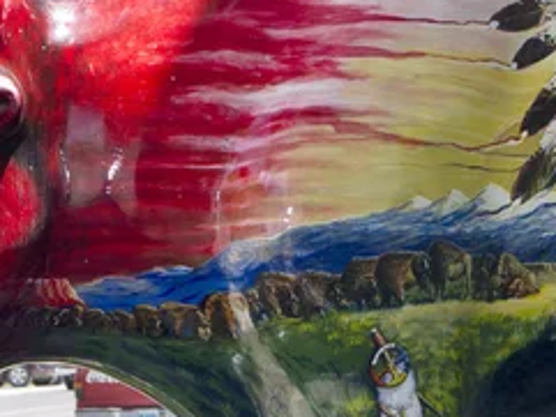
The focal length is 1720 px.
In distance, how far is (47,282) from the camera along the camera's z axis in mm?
2904

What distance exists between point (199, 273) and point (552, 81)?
25.9 inches

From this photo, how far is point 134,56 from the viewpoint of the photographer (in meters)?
2.90

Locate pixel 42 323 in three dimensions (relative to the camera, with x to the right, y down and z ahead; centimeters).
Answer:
(-39, 19, 292)

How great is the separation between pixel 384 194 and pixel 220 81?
0.33 meters

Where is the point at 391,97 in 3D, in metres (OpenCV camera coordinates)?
(0.18, -0.18, 2.76)

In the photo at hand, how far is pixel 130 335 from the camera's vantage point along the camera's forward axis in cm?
290

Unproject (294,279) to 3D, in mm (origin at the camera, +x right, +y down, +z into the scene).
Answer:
(25, 113, 2733)

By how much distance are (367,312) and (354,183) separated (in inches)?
8.1

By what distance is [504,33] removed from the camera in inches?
112

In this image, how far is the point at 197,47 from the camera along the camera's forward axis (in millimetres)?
2856

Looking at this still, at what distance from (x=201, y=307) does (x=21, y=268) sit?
0.31 m

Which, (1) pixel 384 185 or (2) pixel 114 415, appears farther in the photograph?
(2) pixel 114 415

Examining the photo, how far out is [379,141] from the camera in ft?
9.00

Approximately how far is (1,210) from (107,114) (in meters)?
0.24

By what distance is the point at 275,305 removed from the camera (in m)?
2.75

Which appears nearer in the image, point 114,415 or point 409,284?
point 409,284

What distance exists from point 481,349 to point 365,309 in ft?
0.68

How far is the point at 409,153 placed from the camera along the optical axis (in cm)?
275

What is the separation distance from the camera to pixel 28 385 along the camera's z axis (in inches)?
2284
